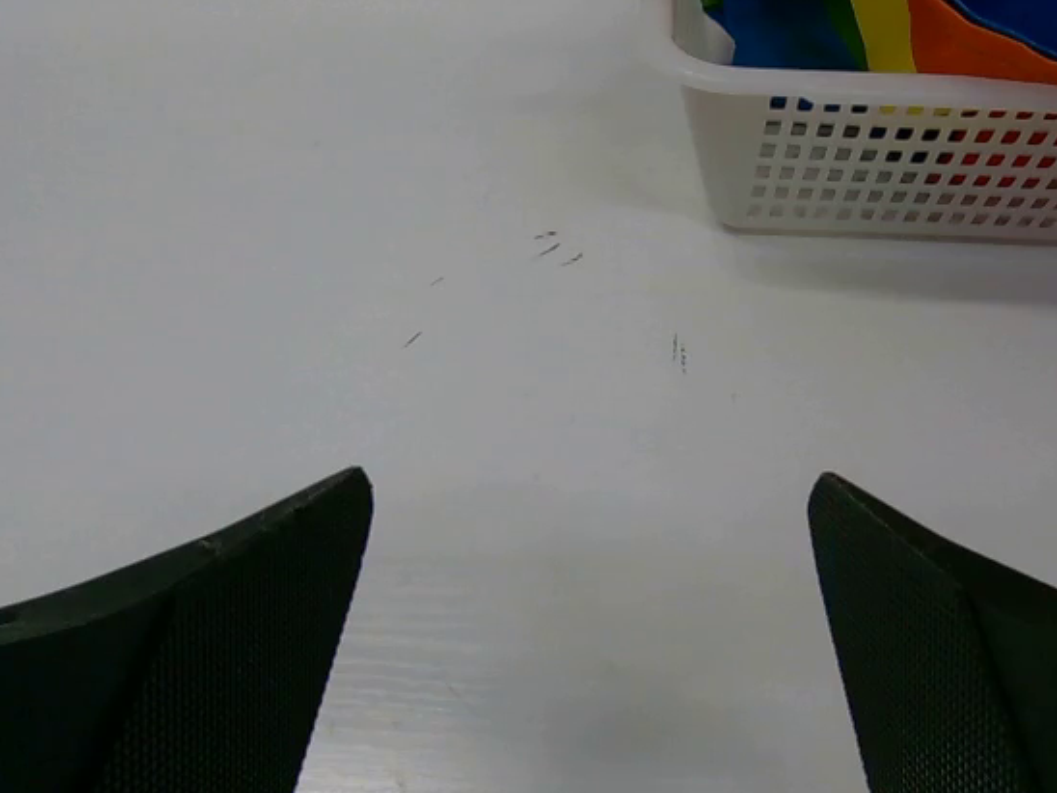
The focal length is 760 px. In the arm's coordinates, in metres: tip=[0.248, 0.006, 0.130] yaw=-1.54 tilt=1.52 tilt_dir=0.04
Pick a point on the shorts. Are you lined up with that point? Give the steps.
Shorts: at (890, 12)
Going straight down, the gripper lands at: (613, 673)
Offset right in the picture ≈ 0.107 m
Offset up in the picture ≈ 0.210 m
Picture right, in the arm's axes = (cos(yaw), sin(yaw)) = (cos(-1.54), sin(-1.54)) = (0.031, -1.000)
Picture up, in the arm's axes = (-sin(yaw), cos(yaw)) = (1.000, 0.031)
Move = offset right × picture right + offset up × picture up = 0.107 × (0.031, -1.000) + 0.210 × (1.000, 0.031) = (0.213, -0.100) m
New position = tip + move = (0.248, 0.006) + (0.213, -0.100) = (0.461, -0.094) m
Distance to move = √(0.213² + (-0.100)²) = 0.235 m
Lined up (within 0.02 m)? 0.235 ≥ 0.02, so no
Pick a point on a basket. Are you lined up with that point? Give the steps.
Basket: at (948, 166)
Going straight down, the gripper lands at: (613, 673)
Offset right in the picture ≈ 0.140 m
Offset up in the picture ≈ 0.192 m
Picture right, in the arm's axes = (cos(yaw), sin(yaw)) = (cos(-1.54), sin(-1.54)) = (0.031, -1.000)
Picture up, in the arm's axes = (-sin(yaw), cos(yaw)) = (1.000, 0.031)
Move = offset right × picture right + offset up × picture up = 0.140 × (0.031, -1.000) + 0.192 × (1.000, 0.031) = (0.196, -0.134) m
New position = tip + move = (0.248, 0.006) + (0.196, -0.134) = (0.444, -0.128) m
Distance to move = √(0.196² + (-0.134)²) = 0.237 m
Lined up (within 0.02 m)? 0.237 ≥ 0.02, so no
